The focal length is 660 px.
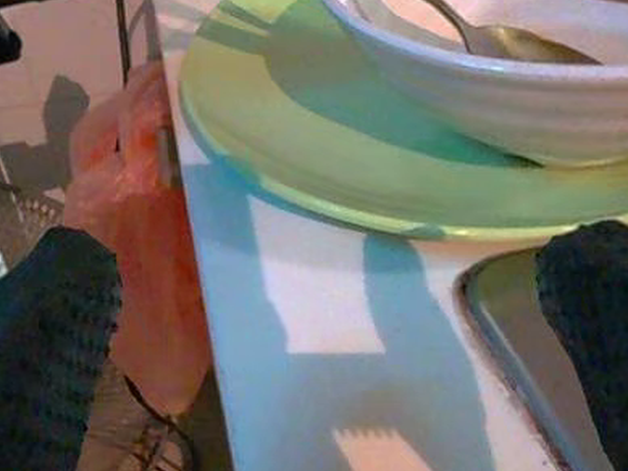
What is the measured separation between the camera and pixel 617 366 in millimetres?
84

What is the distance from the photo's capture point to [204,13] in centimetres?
33.4

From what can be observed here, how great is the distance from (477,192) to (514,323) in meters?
0.046

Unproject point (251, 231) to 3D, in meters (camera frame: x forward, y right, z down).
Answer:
(0.201, -0.020, -0.001)

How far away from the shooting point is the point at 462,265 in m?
0.183

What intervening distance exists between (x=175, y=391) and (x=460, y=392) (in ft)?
1.475

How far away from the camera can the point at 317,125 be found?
234 mm

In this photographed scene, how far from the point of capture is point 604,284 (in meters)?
0.087

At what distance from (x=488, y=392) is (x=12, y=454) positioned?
110 millimetres

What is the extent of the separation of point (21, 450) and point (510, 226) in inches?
5.28

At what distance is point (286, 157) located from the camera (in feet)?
0.717

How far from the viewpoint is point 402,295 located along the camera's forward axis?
6.93 inches

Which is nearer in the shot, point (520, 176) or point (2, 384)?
point (2, 384)

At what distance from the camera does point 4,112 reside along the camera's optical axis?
74.9 cm

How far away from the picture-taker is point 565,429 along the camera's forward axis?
0.141 meters

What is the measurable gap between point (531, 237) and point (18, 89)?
2.319 feet

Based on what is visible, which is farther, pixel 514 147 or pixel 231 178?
pixel 231 178

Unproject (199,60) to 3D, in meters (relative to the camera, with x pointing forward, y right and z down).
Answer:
(0.263, -0.048, -0.072)

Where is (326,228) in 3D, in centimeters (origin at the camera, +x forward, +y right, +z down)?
(19.8, 0.4, -0.2)

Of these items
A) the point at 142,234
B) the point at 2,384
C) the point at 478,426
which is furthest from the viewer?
the point at 142,234

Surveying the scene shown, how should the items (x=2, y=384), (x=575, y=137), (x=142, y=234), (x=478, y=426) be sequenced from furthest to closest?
1. (x=142, y=234)
2. (x=575, y=137)
3. (x=478, y=426)
4. (x=2, y=384)

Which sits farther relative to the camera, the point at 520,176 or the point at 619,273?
the point at 520,176

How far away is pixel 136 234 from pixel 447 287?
1.075 ft
